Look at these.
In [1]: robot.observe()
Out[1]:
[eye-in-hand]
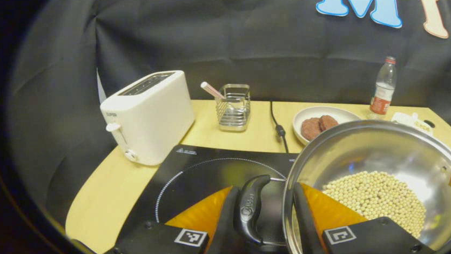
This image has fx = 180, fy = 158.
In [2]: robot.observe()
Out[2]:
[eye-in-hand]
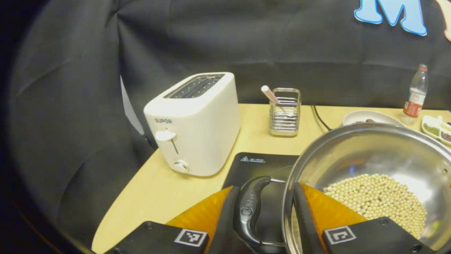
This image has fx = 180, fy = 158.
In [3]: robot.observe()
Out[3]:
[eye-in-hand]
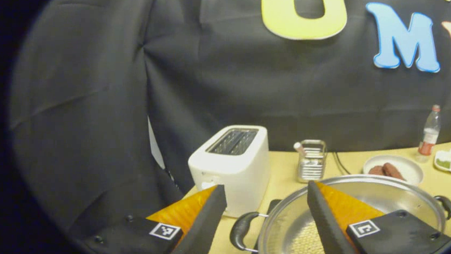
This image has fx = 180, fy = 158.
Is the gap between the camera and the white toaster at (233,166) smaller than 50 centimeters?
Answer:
yes
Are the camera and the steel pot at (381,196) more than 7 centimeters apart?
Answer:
yes
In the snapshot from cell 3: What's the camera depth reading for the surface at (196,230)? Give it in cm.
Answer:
It's about 8.3 centimeters away.
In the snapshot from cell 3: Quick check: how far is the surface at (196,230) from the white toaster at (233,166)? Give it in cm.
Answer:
It comes to 18.6 centimeters.
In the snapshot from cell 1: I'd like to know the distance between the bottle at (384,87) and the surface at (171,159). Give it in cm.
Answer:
Estimated: 59.3 centimeters.
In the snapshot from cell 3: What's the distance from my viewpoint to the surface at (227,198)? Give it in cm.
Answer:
Approximately 28.9 centimeters.
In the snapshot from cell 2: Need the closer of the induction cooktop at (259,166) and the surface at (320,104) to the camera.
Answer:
The closer one is the induction cooktop at (259,166).
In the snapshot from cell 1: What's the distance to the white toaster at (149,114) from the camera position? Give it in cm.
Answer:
Close to 31.4 centimeters.
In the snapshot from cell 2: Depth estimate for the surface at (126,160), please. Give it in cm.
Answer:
Looks like 61.3 centimeters.
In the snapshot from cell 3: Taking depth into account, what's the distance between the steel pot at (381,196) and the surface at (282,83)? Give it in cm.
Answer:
Approximately 48.5 centimeters.
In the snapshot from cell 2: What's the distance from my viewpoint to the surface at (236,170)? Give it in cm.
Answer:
Its depth is about 28.5 centimeters.
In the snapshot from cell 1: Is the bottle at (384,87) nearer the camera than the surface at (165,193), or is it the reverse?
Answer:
The surface at (165,193), I think.
